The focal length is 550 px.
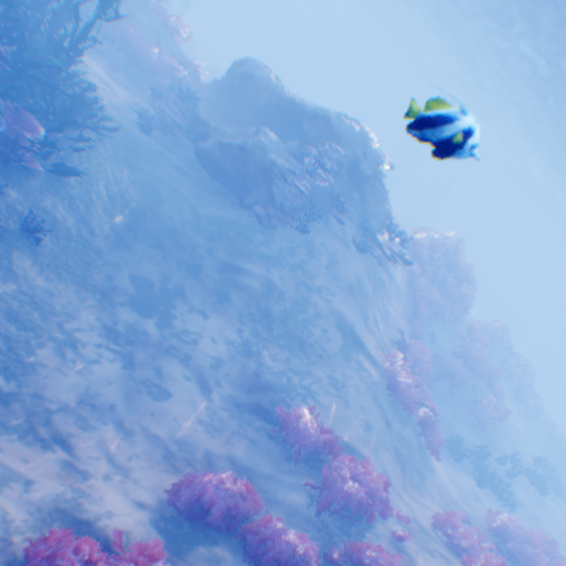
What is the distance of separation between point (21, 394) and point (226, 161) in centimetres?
955

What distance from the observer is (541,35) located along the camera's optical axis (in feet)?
83.4

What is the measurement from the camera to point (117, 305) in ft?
35.5

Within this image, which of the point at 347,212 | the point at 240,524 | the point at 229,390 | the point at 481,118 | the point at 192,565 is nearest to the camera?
the point at 192,565

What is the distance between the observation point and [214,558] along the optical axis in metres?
7.75

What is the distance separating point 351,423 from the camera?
1287cm

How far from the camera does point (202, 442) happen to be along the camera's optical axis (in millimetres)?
9977

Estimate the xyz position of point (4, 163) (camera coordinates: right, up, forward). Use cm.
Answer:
(-523, 215, 1085)

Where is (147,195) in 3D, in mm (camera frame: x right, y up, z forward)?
(-3251, 1991, 13747)

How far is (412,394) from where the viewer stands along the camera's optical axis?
1492cm

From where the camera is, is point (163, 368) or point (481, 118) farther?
point (481, 118)

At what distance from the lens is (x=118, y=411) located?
371 inches

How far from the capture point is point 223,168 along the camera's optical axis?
16204 mm

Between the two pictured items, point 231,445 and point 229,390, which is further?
point 229,390

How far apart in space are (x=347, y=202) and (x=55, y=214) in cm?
905

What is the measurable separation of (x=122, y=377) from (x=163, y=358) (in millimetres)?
1083

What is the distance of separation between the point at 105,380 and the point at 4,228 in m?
3.02

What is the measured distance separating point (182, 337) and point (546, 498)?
21.4 meters

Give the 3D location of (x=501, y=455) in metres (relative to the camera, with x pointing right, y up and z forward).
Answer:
(9.45, -7.50, 22.55)

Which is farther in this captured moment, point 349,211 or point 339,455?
point 349,211

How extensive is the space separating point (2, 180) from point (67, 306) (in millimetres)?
2661

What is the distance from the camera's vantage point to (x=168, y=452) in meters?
9.37

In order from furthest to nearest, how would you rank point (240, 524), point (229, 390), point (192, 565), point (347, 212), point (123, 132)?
point (347, 212) > point (123, 132) > point (229, 390) > point (240, 524) > point (192, 565)
